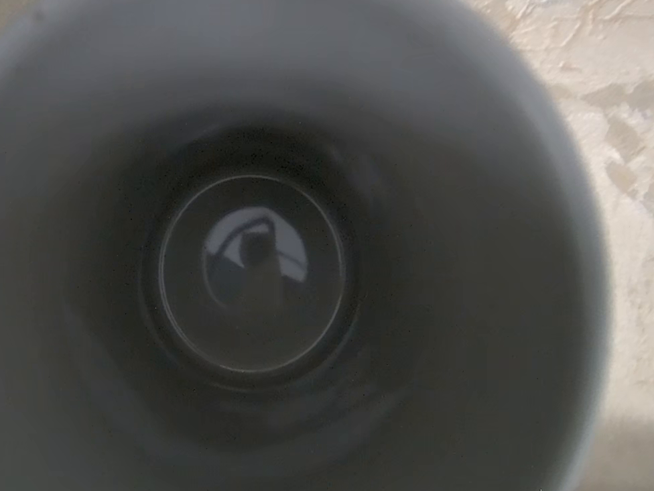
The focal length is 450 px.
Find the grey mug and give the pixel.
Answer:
(245, 314)

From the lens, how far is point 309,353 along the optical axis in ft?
0.46

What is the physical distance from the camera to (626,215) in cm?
18.5

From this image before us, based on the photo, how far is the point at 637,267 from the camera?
185mm

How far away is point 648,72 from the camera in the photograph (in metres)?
0.19

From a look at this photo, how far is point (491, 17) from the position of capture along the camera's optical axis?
180 mm

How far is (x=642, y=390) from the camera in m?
0.18

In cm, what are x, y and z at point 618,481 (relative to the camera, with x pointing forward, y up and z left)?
(18.0, -8.1, -10.2)

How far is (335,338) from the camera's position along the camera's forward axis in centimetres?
14.1

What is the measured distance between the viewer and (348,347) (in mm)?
132
